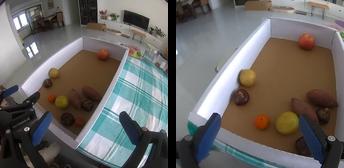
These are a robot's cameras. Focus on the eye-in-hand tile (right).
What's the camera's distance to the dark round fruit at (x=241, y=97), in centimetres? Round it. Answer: 27 cm
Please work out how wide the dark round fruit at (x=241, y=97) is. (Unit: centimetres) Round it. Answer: 4 cm
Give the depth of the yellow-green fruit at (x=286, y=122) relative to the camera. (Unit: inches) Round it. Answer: 8 in
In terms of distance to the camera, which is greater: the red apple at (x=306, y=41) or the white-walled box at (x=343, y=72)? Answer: The red apple
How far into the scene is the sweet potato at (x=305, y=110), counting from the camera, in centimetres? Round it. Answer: 22 cm
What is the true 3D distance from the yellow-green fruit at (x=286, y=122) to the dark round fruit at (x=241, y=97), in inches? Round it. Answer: 5 in
